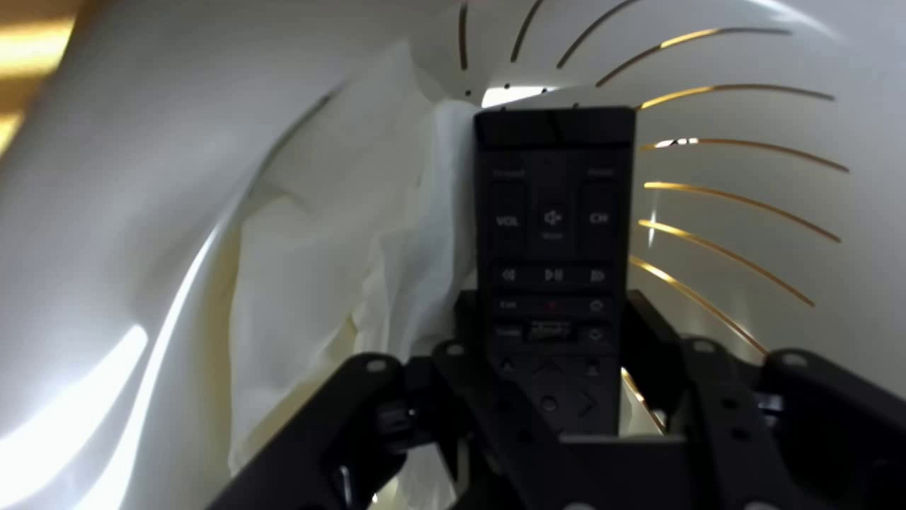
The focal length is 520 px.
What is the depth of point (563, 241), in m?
0.140
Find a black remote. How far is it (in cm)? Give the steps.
Position in the image: (555, 153)
Edges: (478, 272), (625, 272)
Apparent size = 625 − 478 = 147 px
Actual size ≈ 4.0 cm
Depth = focal length × actual size ÷ apparent size = 520 × 4.0 ÷ 147 = 14.1 cm
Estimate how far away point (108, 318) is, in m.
0.245
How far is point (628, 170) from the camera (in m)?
0.134
